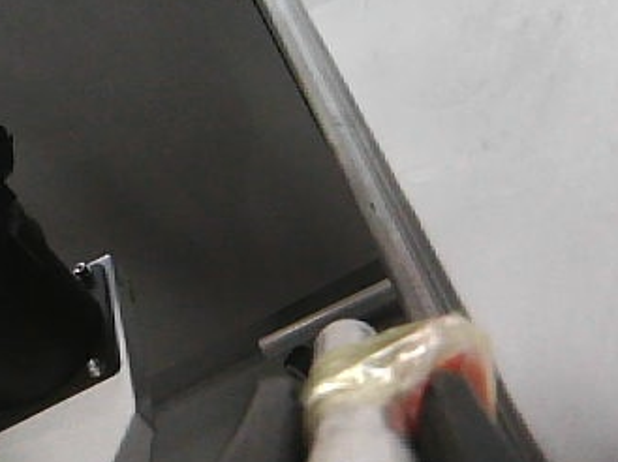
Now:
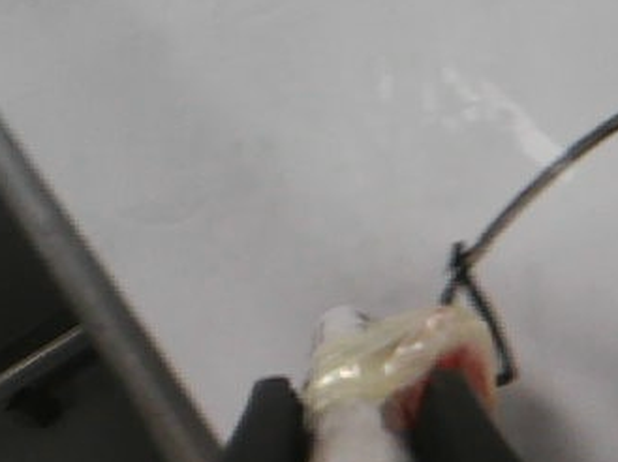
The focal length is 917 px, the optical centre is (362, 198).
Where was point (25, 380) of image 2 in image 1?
[304, 338]
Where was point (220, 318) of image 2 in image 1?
[490, 197]
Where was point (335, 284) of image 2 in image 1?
[612, 158]
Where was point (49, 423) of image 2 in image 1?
hidden
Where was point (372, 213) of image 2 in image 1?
out of view
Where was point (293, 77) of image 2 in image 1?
out of view
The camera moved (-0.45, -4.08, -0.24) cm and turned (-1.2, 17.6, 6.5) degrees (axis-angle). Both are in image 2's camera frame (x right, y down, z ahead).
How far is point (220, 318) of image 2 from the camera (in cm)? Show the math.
In image 1: (490, 197)
Lens distortion: small
Without the rotation = (490, 197) rotated by (1.2, -17.6, -6.5) degrees = (205, 179)
Shift in y = 179 - 318 = -139 px
Pixels from centre = 179 - 198 = -19 px
Depth = (focal length · move down - pixels from centre · move ahead) / shift = (917 · (-4.08) - (-19) · (-0.24)) / (-139) = (-3741.36 - 4.56) / (-139) = -3745.92 / (-139) = 26.9 cm
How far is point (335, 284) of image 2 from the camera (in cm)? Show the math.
In image 1: (612, 158)
Lens distortion: small
Without the rotation = (612, 158) rotated by (1.2, -17.6, -6.5) degrees = (318, 129)
Shift in y = 129 - 284 = -155 px
Pixels from centre = 129 - 198 = -69 px
Depth = (focal length · move down - pixels from centre · move ahead) / shift = (917 · (-4.08) - (-69) · (-0.24)) / (-155) = (-3741.36 - 16.56) / (-155) = -3757.92 / (-155) = 24.2 cm
